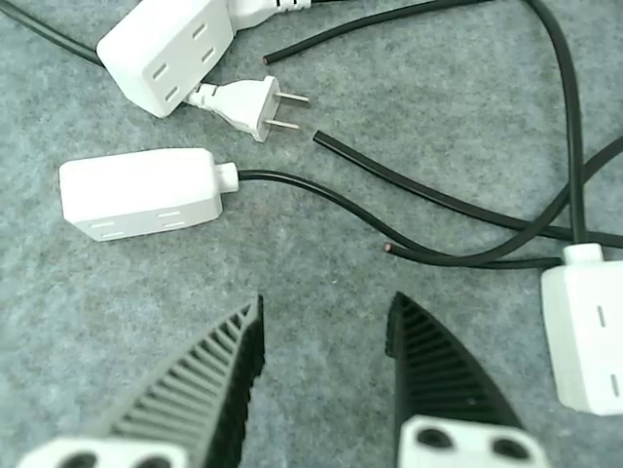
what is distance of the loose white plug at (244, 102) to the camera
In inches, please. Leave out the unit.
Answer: 6.9
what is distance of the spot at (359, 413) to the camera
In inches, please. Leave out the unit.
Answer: 6.1
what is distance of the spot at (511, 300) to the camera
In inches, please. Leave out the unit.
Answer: 6.6
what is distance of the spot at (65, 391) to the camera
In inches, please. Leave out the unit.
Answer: 6.1
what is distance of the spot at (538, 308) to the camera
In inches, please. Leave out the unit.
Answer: 6.6
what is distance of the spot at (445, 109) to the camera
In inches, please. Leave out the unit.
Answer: 7.6
